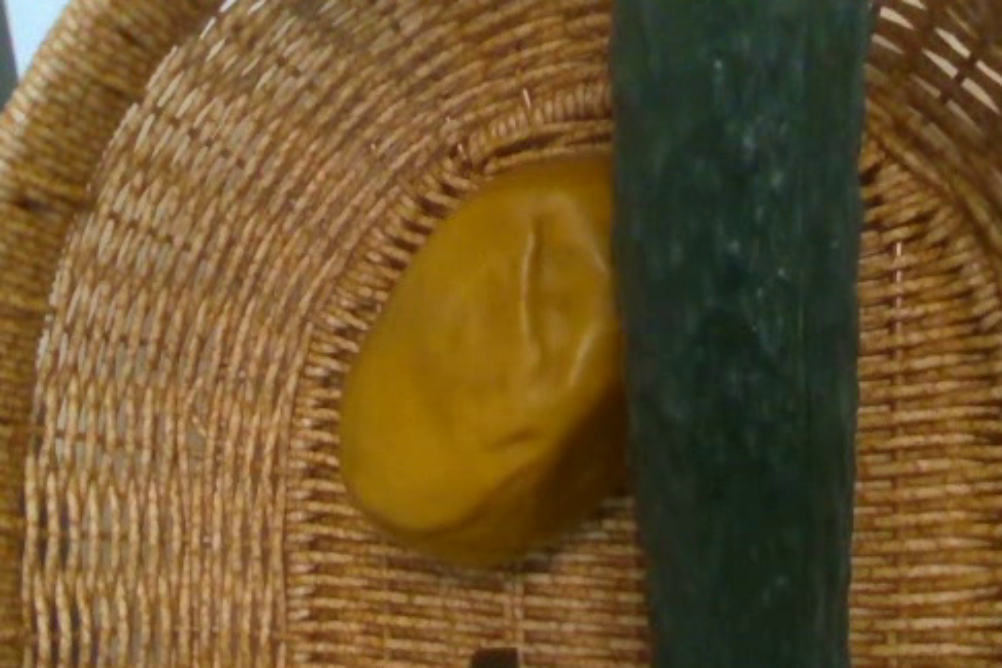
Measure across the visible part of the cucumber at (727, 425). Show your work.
Physical size: about 3.6 cm
Edge pixels: (630, 424), (857, 427)
Size in pixels = sqrt((857 - 630)^2 + (427 - 424)^2) = 227 px
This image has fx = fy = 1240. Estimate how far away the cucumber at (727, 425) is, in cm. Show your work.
Depth = focal length * physical size / size in pixels = 1240 * 3.6 / 227 = 19.7 cm
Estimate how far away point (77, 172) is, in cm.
26.3
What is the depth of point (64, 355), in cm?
27.6
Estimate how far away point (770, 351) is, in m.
0.187
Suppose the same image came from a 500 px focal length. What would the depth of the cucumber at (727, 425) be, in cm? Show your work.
Depth = focal length * physical size / size in pixels = 500 * 3.6 / 227 = 7.9 cm
